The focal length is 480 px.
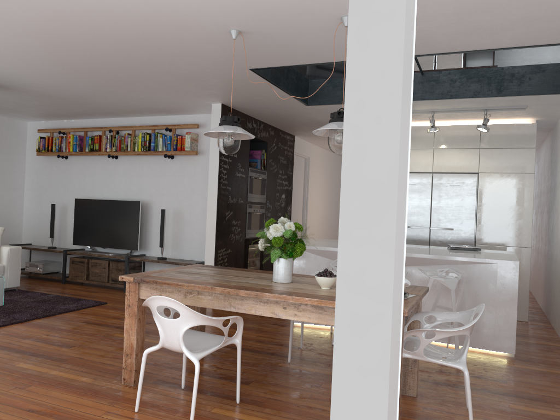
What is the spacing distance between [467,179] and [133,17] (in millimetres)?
4593

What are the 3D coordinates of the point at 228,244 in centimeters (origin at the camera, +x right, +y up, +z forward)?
(-66, -45, 624)

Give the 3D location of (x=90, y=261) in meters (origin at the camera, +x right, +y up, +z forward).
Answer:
(-2.74, -0.75, 7.02)

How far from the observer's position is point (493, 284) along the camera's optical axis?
4.35 metres

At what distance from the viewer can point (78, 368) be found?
3.55 m

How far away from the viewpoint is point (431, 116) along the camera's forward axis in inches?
243

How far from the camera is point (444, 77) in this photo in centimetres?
521

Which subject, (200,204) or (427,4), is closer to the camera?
(427,4)

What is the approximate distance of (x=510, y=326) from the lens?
4.28 m

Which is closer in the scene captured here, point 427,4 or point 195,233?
point 427,4

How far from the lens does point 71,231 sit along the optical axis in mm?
7587

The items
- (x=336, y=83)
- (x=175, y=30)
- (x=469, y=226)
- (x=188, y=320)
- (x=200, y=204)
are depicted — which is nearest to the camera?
(x=188, y=320)

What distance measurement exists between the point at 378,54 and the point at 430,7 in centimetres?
258

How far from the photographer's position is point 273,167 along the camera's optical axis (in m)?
7.45

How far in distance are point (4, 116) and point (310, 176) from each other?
5.19 meters

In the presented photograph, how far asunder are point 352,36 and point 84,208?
23.5ft

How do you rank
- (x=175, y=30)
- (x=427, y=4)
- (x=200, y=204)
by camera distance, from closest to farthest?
(x=427, y=4)
(x=175, y=30)
(x=200, y=204)

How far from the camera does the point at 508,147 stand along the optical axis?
6.06 m

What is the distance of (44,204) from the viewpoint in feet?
25.7

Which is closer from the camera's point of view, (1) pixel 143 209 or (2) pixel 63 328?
(2) pixel 63 328

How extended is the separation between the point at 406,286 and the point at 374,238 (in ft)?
9.17

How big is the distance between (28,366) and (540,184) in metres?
7.61

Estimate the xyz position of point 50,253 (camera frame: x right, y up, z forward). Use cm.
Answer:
(-367, -69, 775)
